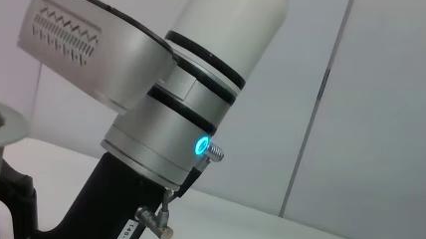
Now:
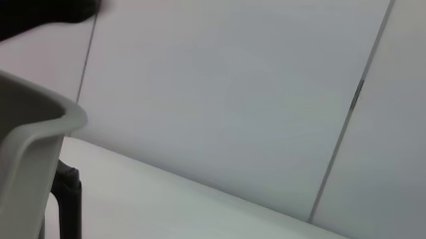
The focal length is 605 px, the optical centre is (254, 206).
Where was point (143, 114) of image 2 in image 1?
[104, 111]
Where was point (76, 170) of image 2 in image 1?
[29, 178]
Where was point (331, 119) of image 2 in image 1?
[298, 111]
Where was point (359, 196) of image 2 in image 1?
[330, 188]
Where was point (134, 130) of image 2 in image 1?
[96, 129]
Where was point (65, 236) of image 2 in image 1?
out of view
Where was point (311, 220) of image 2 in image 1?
[282, 214]
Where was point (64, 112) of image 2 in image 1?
[2, 122]
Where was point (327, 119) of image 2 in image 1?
[294, 110]
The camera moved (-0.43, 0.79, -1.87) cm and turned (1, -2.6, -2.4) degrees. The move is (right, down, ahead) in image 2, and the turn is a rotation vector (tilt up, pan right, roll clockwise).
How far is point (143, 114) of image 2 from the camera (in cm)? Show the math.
Match in image 1: (104, 111)
Lens distortion: small
With the camera's turn undone = (104, 111) rotated by (-1, 2.6, 2.4) degrees = (137, 117)
Parallax in x = 137 - 143 = -6 px, too small to triangulate
Estimated depth: about 87.8 cm
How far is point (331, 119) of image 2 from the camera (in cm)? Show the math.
Match in image 1: (298, 111)
Lens distortion: small
With the camera's turn undone = (298, 111) rotated by (-1, 2.6, 2.4) degrees = (329, 124)
Parallax in y = 124 - 119 = 5 px, too small to triangulate
Estimated depth: about 83.6 cm
